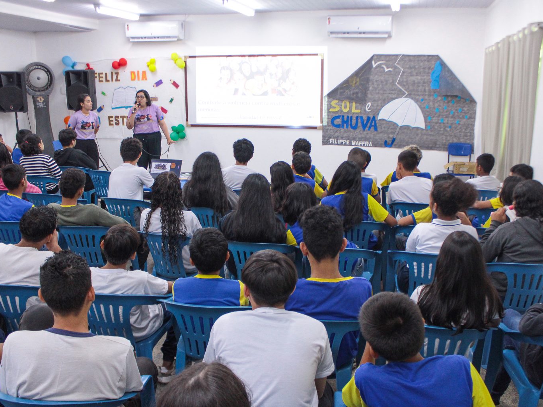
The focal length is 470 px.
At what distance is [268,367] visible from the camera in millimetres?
1416

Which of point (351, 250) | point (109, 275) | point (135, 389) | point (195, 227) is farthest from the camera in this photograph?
point (195, 227)

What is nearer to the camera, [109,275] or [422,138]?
[109,275]

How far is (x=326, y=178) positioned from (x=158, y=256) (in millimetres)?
5153

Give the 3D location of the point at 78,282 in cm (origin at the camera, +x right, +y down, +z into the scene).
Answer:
(-65, 27, 159)

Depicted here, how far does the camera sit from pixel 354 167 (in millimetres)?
3150

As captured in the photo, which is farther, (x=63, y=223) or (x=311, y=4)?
(x=311, y=4)

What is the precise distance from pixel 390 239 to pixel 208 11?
5502mm

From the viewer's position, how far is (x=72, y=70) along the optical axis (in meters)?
8.09

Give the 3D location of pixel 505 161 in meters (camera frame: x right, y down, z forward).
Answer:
(2.48, -0.44, 4.95)

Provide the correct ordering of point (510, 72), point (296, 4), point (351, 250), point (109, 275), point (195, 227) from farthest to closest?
point (296, 4) > point (510, 72) > point (195, 227) > point (351, 250) > point (109, 275)

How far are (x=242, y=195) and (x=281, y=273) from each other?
51.4 inches

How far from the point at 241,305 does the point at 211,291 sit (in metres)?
0.14

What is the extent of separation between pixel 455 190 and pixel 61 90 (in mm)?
8172

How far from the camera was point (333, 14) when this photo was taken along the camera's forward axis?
281 inches

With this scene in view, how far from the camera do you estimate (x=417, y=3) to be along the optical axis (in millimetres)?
6499

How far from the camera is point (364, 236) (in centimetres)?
325

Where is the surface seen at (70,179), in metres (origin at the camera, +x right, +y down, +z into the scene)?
(-1.36, -0.16, 3.18)

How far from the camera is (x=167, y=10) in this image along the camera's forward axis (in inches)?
291

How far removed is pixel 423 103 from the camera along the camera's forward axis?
23.0 feet

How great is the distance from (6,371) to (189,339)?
712 millimetres

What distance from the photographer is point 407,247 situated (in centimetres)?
283

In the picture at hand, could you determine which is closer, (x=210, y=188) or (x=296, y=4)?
(x=210, y=188)
